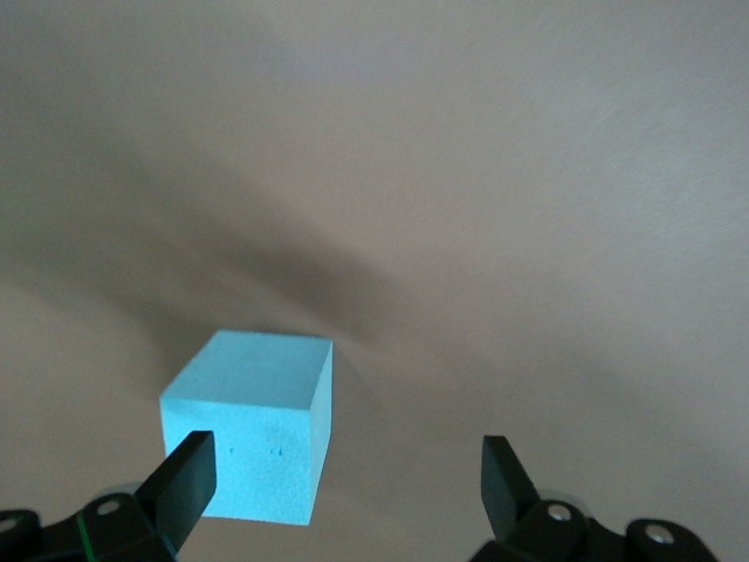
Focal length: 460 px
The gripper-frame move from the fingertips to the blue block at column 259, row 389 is 4 centimetres left, 2 centimetres up and 1 centimetre forward.
